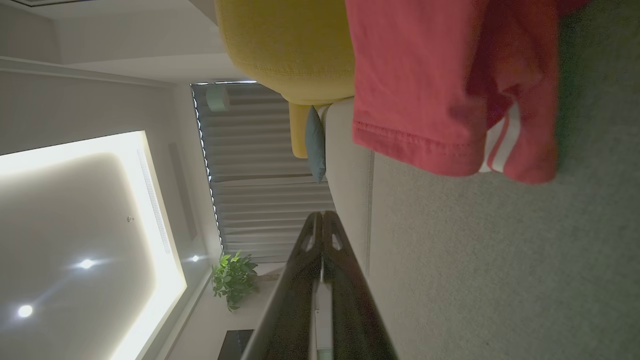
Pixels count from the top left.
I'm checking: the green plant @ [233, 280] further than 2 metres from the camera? Yes
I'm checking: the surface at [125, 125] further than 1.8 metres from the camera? Yes
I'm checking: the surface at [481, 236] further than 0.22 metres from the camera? No
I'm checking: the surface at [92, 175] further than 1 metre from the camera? Yes
